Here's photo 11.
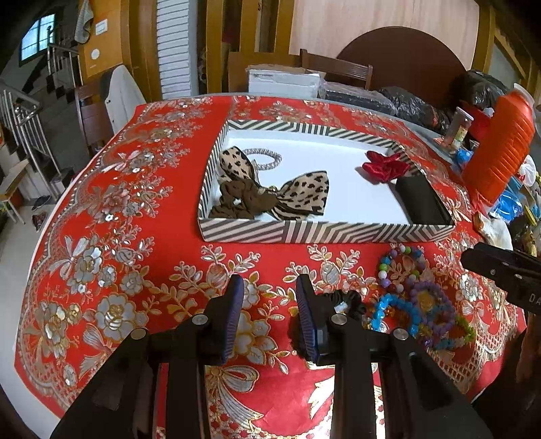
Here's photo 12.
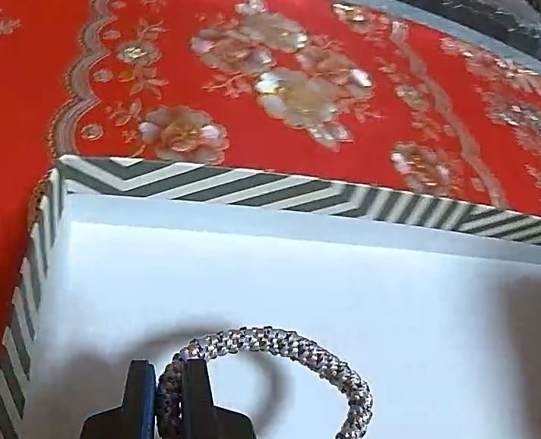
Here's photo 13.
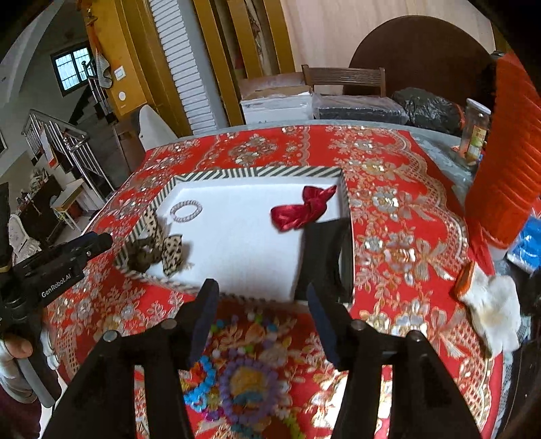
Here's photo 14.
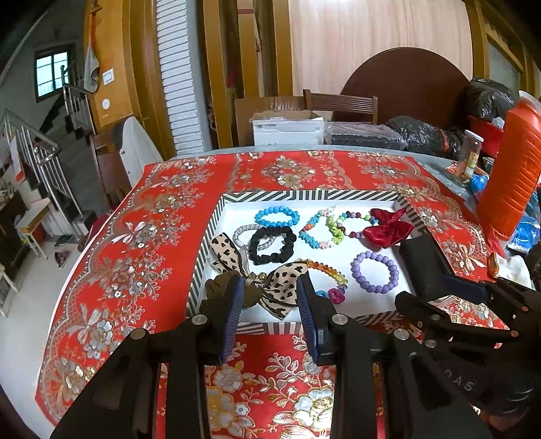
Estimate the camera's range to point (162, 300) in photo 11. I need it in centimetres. 16.3 centimeters
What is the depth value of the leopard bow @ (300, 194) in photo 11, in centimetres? 22.1 centimeters
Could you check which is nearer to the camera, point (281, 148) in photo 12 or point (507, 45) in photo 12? point (281, 148) in photo 12
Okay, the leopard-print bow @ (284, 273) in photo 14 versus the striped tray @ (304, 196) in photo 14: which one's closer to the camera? the leopard-print bow
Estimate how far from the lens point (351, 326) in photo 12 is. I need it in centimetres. 18.6 centimeters
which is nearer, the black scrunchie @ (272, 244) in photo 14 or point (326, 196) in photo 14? the black scrunchie @ (272, 244) in photo 14
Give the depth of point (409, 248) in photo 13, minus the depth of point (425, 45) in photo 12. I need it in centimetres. -19.5 centimeters
